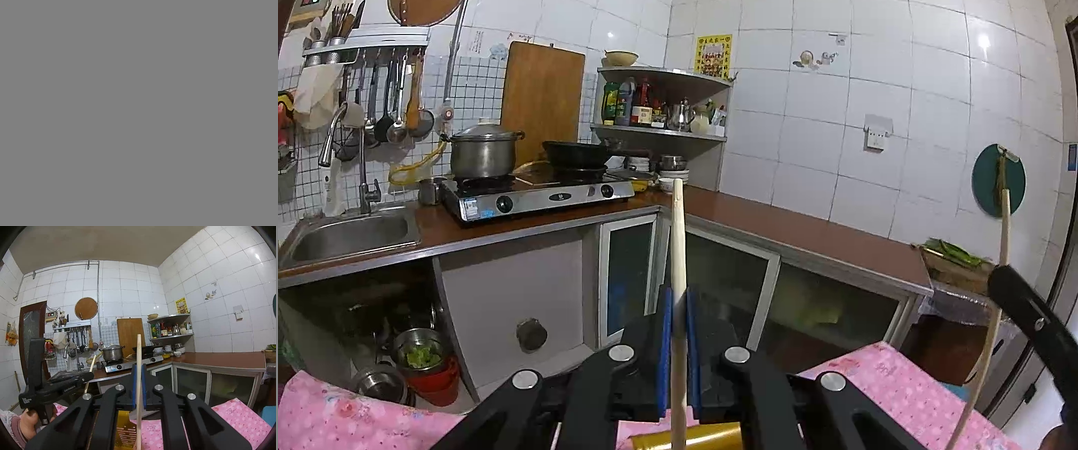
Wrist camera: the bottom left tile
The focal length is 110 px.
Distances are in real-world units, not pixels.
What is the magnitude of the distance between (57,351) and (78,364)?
0.422 metres

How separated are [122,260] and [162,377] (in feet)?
7.271

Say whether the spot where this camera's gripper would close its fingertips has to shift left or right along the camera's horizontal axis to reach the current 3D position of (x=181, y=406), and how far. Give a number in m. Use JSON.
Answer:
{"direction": "right", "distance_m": 0.029}

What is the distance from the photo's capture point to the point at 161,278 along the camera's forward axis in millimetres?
2080

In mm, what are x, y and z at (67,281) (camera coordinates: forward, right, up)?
(1311, -1198, 986)

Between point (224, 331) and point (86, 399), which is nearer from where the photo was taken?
point (86, 399)

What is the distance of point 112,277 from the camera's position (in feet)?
5.371

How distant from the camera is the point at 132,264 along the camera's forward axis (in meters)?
1.828

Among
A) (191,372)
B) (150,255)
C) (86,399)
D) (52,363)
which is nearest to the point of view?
(86,399)

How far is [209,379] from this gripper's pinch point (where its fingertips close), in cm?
97.6

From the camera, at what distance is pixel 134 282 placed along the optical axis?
5.929ft

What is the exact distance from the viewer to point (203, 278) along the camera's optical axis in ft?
3.878

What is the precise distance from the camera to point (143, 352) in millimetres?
1350

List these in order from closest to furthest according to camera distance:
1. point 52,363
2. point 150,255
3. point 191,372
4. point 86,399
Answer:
point 86,399, point 191,372, point 52,363, point 150,255

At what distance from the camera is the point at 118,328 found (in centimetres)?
161.0

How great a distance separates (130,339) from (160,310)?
0.852 metres

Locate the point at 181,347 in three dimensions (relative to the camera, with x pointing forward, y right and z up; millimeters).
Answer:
(1701, 729, -134)

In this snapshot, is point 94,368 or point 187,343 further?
point 187,343

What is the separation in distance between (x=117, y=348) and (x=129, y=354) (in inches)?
17.98

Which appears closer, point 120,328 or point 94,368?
point 94,368

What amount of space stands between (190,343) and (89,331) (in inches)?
62.51

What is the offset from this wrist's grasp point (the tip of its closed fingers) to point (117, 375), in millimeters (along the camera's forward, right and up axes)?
(862, -204, -317)

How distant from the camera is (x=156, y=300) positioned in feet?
6.481

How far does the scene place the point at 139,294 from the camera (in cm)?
182.7

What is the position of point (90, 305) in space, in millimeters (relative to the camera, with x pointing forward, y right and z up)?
(1438, -731, 513)

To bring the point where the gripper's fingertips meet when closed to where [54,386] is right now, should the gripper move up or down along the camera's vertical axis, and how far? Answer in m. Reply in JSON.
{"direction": "down", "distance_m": 0.032}

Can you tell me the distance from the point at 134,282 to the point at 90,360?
1.552 metres
